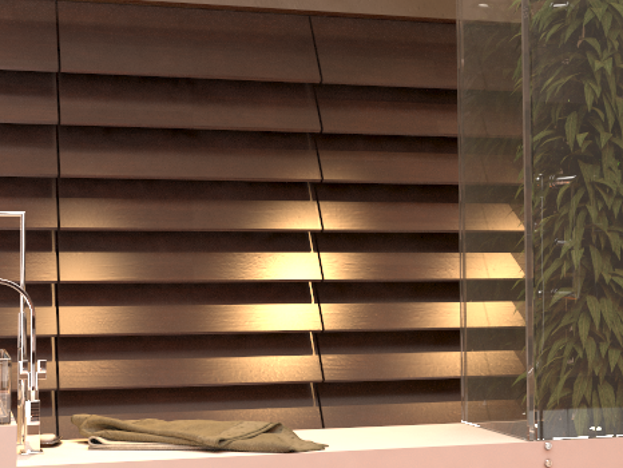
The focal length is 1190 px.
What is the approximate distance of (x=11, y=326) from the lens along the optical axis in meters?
4.16

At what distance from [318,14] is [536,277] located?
2335 millimetres

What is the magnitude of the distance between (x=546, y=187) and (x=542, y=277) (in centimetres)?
20

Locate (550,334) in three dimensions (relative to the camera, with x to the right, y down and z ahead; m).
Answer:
(0.52, 0.22, 2.58)

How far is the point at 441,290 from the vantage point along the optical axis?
470 cm

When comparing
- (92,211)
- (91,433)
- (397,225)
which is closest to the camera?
(91,433)

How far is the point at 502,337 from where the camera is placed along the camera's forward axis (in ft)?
8.79

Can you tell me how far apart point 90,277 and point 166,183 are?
46 cm

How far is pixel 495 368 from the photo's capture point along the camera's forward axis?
2711 mm

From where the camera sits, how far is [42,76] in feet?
14.1

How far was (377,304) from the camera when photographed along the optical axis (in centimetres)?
460

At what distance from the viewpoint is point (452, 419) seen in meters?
4.62

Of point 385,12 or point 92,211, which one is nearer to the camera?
point 92,211

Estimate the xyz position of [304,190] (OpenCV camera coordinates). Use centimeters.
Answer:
(-3, -17, 456)

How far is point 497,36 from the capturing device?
106 inches

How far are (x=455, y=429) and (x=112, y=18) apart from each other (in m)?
2.34

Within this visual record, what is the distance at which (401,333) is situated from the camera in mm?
4665

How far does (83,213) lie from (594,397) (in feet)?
7.34

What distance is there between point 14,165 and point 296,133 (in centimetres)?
108

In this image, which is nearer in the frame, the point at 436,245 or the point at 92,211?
the point at 92,211

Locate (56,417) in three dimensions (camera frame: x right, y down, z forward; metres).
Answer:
(-0.93, 0.67, 4.32)

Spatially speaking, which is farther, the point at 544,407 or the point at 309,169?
the point at 309,169

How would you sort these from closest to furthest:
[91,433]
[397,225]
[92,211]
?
[91,433]
[92,211]
[397,225]
